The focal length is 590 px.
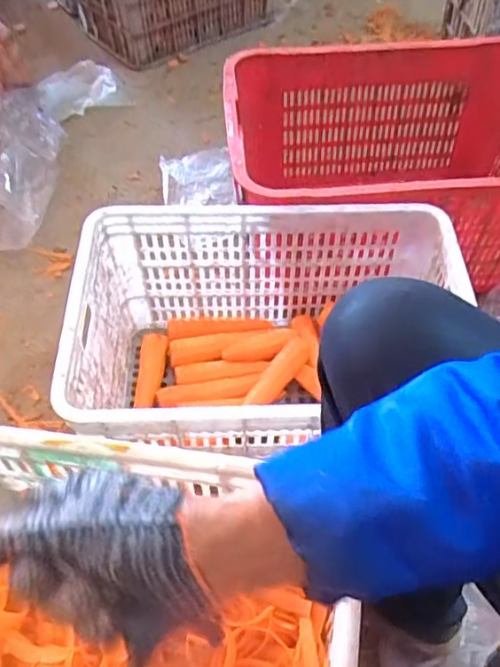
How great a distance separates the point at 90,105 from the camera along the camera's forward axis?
171.2 centimetres

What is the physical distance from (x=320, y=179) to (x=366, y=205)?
0.627 meters

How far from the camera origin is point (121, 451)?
23.53 inches

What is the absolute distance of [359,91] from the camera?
4.193 feet

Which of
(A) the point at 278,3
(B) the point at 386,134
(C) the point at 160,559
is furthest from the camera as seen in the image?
(A) the point at 278,3

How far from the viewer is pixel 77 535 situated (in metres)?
0.312

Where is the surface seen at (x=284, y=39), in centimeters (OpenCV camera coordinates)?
(13.0, -109.3, 226.3)

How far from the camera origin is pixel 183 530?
1.032 feet

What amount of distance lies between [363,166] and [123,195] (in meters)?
0.582

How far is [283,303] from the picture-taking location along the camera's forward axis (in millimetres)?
1061

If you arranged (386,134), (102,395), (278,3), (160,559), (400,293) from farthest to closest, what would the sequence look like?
(278,3)
(386,134)
(102,395)
(400,293)
(160,559)

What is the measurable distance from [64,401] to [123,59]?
164.7cm

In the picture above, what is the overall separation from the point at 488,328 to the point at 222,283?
601 mm

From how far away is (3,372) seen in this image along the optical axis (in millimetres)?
1094

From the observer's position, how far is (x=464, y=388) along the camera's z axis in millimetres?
343

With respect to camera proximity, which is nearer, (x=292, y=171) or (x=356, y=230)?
(x=356, y=230)

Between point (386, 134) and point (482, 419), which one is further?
point (386, 134)

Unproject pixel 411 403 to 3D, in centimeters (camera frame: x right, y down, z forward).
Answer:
(10.0, 4.3, 35.7)

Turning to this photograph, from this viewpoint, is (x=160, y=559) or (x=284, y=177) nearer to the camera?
(x=160, y=559)

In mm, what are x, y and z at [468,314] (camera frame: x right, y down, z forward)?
(178, -15, 472)

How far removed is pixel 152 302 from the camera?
41.37 inches

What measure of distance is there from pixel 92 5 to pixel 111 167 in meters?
0.798

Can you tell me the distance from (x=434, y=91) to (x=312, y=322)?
0.626m
